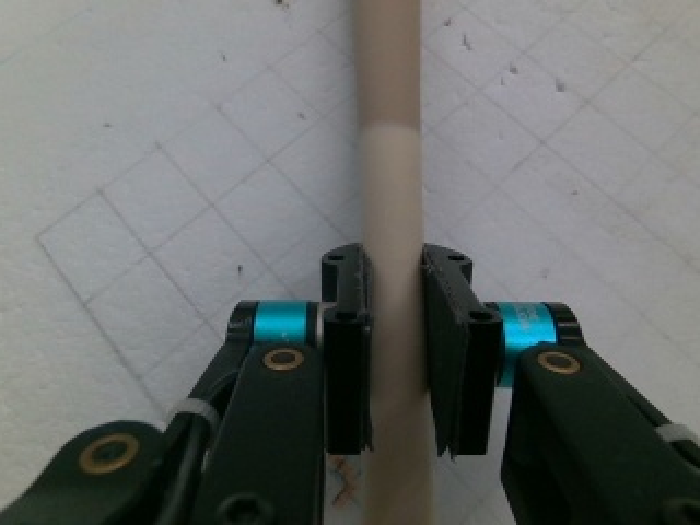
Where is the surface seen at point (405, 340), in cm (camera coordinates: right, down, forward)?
(1.1, 1.5, 9.1)

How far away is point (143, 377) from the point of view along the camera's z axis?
109mm

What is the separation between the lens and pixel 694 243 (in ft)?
0.397

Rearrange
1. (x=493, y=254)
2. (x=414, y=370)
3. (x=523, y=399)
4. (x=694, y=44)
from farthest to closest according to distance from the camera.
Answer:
1. (x=694, y=44)
2. (x=493, y=254)
3. (x=414, y=370)
4. (x=523, y=399)

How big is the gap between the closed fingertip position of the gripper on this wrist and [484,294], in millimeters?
24

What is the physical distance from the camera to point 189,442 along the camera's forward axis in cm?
5.9

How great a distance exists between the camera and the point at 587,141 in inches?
5.15

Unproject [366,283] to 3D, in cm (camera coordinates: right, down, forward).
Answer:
(0.3, 0.4, 9.0)

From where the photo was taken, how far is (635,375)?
0.110 metres

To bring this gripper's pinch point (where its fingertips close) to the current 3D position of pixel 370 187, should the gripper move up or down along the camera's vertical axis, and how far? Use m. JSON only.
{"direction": "up", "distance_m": 0.023}

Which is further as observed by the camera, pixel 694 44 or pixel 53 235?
pixel 694 44

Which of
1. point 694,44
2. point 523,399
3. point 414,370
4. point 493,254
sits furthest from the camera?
point 694,44

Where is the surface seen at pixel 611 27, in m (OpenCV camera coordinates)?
(0.080, -0.072, 0.144)

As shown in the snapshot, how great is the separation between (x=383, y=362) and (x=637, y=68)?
4.69 inches

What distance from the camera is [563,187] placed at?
0.413 ft

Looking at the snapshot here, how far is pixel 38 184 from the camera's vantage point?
126mm

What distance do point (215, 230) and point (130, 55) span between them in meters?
0.064

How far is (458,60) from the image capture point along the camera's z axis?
140 mm

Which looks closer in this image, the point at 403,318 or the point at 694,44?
the point at 403,318

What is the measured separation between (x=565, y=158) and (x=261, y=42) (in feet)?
0.308

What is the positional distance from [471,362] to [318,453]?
30mm

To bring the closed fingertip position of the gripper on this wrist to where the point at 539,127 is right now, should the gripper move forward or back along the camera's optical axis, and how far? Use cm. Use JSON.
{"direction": "forward", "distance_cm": 1.8}

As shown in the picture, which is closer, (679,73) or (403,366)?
(403,366)

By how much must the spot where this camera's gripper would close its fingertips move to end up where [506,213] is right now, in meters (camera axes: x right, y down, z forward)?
(0.032, -0.020, 0.010)

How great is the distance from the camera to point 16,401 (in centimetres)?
10.8

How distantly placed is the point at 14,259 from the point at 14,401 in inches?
1.40

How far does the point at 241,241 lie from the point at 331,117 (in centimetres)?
4.4
